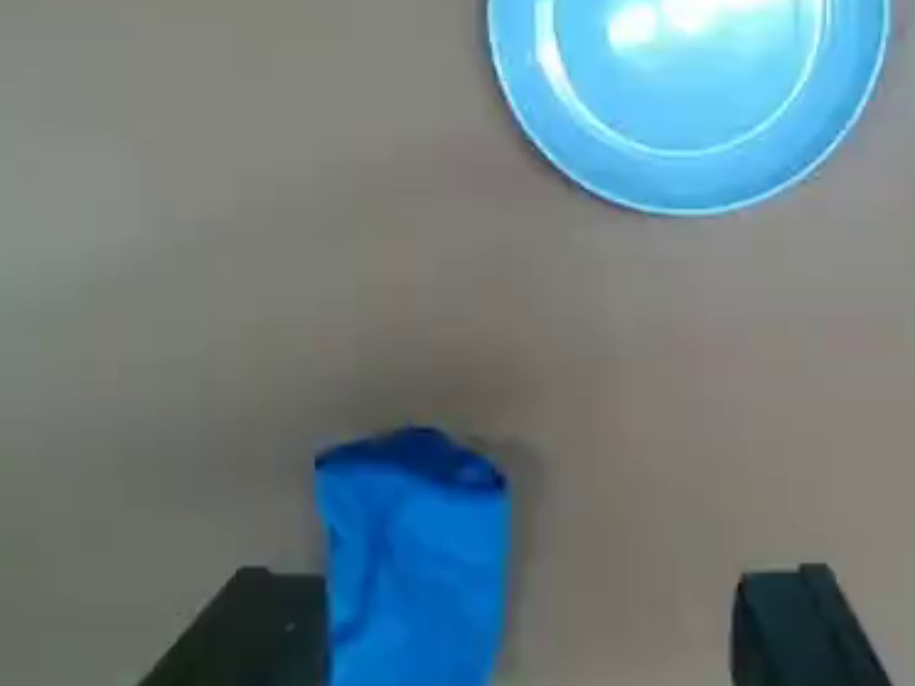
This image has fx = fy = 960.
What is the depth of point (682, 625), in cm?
55.9
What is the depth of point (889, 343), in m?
0.53
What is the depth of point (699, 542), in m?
0.55
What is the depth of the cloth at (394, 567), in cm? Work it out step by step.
Actual size ≈ 9.5 cm
Edges: (325, 567), (507, 567)
Apparent size = 507 - 325 = 182 px
Distance from the camera = focal length · actual size / apparent size = 960 · 9.5 / 182 = 50.1 cm
